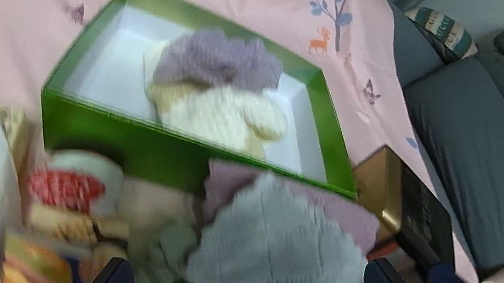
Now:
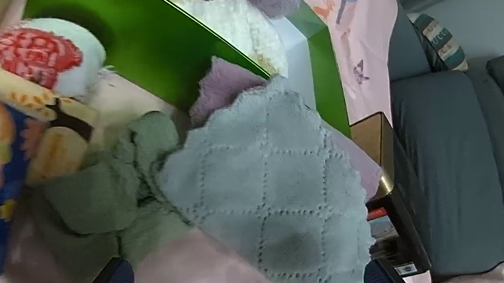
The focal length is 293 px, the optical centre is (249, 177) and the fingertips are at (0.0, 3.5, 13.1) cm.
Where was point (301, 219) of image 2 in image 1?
out of view
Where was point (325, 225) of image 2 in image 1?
out of view
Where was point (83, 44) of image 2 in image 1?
[101, 173]
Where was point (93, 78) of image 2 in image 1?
[117, 196]
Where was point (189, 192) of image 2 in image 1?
[211, 279]
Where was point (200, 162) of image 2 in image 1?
[216, 254]
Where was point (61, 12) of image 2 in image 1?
[75, 143]
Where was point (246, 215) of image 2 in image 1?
out of view
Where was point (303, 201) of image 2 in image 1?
[303, 271]
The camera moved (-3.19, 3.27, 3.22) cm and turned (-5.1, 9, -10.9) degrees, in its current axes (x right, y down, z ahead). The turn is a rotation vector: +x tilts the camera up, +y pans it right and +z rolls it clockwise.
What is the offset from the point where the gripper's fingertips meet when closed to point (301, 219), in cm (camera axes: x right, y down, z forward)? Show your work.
In image 1: out of view, so can't triangulate
Estimated depth ≈ 14.5 cm
Right of the camera = (x − centre x) × depth ÷ focal length = (301 − 249) × 14.5 ÷ 293 = 2.6 cm
Down from the camera = (y − centre y) × depth ÷ focal length = (219 − 177) × 14.5 ÷ 293 = 2.1 cm
From the fingertips = (right, down, depth) − fingertips = (2.6, 2.1, 14.5) − (0.0, 3.5, 13.1) = (2.6, -1.4, 1.4) cm
Is that point where the fingertips would close? no
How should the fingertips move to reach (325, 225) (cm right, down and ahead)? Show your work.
In image 1: out of view, so can't triangulate
Estimated depth ≈ 14.5 cm
Right of the camera ≈ 3.9 cm
Down from the camera ≈ 2.5 cm
From the fingertips = (right, down, depth) − fingertips = (3.9, 2.5, 14.5) − (0.0, 3.5, 13.1) = (3.9, -1.0, 1.4) cm
Is that point where the fingertips would close? no
